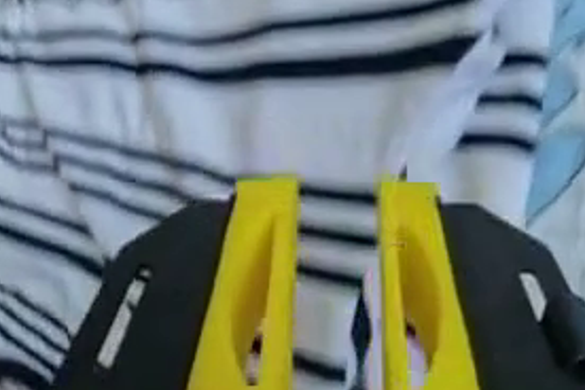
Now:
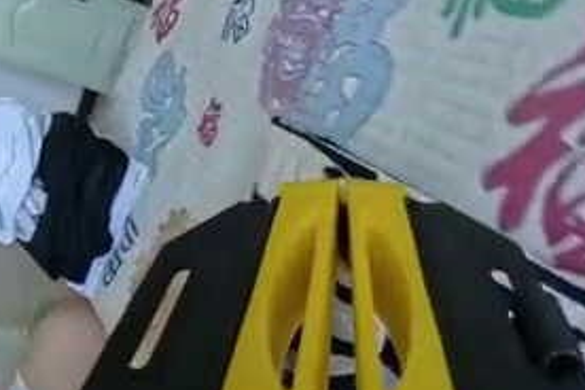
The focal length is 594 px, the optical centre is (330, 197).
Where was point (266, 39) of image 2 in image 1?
out of view
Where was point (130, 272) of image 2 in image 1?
out of view
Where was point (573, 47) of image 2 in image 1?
out of view
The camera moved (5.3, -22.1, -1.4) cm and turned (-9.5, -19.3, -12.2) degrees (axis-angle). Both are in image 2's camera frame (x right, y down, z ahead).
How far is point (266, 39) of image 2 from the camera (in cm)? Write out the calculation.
Match in image 1: out of view, so can't triangulate
Depth ≈ 52.5 cm
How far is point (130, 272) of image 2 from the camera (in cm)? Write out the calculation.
Match in image 1: out of view, so can't triangulate
Depth ≈ 65.4 cm
